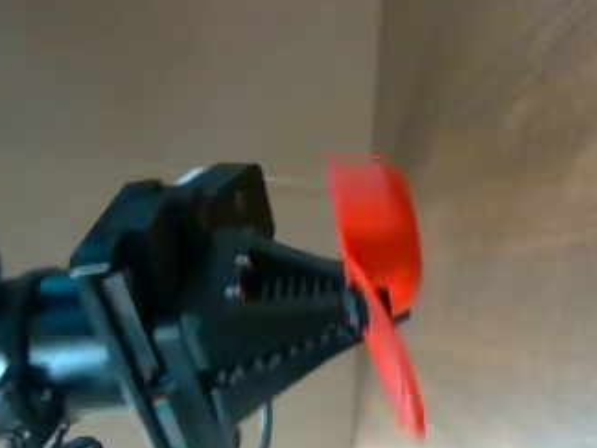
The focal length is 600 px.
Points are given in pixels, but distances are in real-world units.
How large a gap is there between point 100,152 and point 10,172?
4.69 inches

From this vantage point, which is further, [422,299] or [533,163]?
[422,299]

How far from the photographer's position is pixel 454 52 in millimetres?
537

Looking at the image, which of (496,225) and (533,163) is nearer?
(533,163)

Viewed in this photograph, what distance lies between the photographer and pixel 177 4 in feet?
2.99

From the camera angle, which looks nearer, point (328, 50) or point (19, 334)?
point (19, 334)

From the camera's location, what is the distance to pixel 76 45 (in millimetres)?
899

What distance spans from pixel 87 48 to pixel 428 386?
679mm

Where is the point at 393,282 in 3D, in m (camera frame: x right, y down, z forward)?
(0.032, 0.019, 0.194)

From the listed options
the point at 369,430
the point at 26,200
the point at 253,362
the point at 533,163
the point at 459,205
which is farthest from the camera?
the point at 26,200

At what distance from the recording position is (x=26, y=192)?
0.88 m

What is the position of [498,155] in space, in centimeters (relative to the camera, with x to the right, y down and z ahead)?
(14.1, -4.8, 40.7)

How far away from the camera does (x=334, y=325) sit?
213mm

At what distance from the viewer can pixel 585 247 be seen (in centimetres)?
28.2

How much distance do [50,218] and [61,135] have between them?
11.6cm

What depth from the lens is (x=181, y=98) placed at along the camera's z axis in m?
0.90

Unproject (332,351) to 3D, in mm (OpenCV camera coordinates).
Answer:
(13, 46, 217)

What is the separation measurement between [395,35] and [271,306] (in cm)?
69.1

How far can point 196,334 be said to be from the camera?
0.20m

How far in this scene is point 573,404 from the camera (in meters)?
0.28

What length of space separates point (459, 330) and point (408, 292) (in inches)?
10.89

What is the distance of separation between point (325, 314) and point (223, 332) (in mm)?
35

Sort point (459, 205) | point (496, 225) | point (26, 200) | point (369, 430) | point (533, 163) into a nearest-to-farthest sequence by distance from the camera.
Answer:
1. point (533, 163)
2. point (496, 225)
3. point (459, 205)
4. point (369, 430)
5. point (26, 200)
